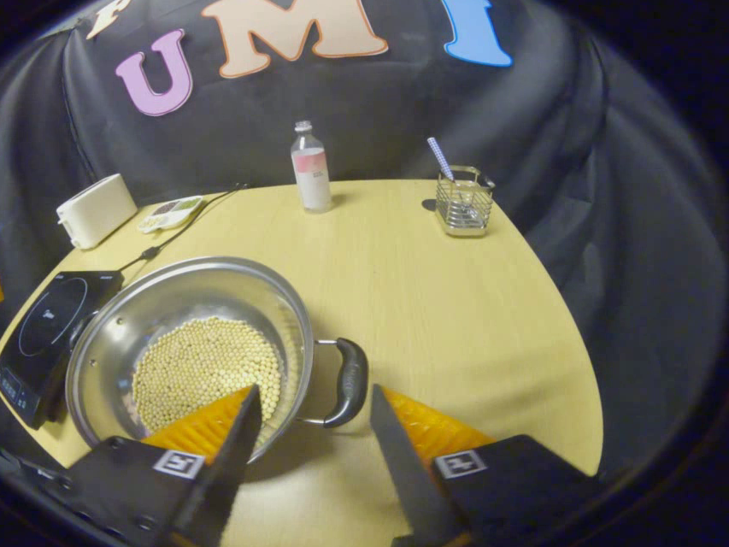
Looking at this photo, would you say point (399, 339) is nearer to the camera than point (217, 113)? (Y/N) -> Y
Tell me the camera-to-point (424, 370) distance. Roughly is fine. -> 250 mm.
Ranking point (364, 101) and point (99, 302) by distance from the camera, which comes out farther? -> Point (364, 101) is the more distant one.
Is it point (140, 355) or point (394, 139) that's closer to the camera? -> Point (140, 355), I think.
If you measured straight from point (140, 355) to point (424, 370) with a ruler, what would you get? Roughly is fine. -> Around 326 mm.
